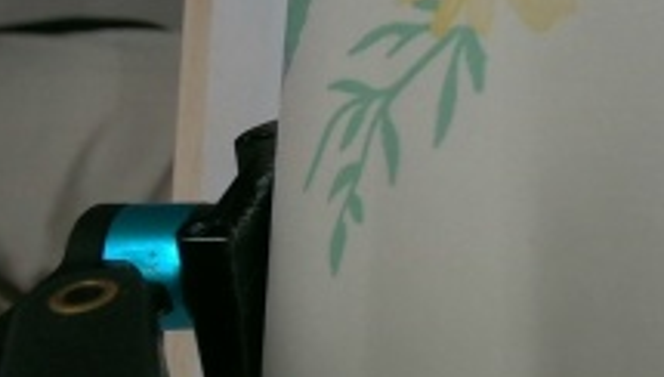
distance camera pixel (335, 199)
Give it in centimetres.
The camera is 7.5 centimetres from pixel (335, 199).
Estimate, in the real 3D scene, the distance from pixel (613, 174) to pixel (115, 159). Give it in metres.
0.386 metres
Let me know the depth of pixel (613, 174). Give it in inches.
Maybe 2.5 inches.
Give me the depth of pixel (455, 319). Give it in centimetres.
Maybe 6.3 centimetres.
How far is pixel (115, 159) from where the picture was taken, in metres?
I'd estimate 0.419 metres.
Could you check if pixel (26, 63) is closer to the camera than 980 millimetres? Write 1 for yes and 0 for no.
1
